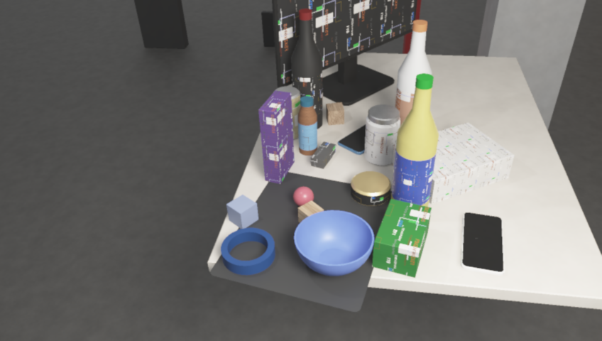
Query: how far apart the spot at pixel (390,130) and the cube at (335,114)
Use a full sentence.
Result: Between the spot at pixel (390,130) and the cube at (335,114), the distance is 23.1 cm.
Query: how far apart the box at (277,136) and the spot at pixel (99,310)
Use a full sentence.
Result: Between the box at (277,136) and the spot at pixel (99,310), the distance is 131.0 cm.
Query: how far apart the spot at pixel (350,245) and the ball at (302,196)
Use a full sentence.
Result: Between the spot at pixel (350,245) and the ball at (302,196), the distance is 15.1 cm.
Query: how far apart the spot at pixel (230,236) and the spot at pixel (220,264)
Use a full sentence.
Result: Between the spot at pixel (230,236) and the spot at pixel (220,264), the distance is 5.7 cm.
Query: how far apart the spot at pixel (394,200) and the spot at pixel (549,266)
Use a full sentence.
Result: Between the spot at pixel (394,200) and the spot at pixel (549,266), the distance is 30.1 cm.
